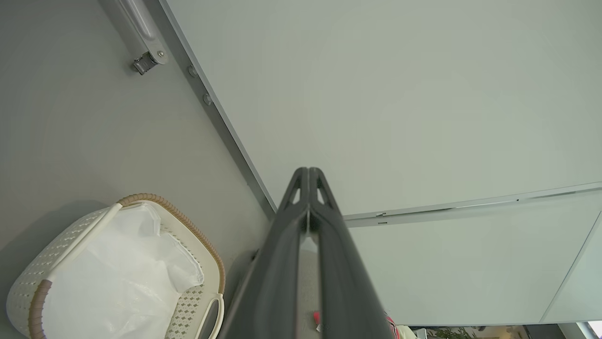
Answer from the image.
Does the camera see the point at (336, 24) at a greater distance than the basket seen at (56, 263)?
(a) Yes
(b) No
(a) Yes

